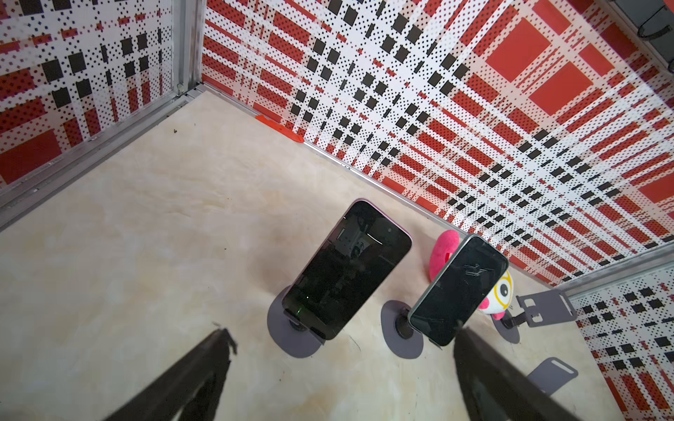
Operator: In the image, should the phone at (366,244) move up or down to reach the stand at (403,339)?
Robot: Down
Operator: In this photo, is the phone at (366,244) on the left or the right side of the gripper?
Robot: Right
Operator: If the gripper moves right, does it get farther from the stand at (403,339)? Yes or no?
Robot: No
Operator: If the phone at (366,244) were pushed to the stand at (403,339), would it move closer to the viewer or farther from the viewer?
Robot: Farther
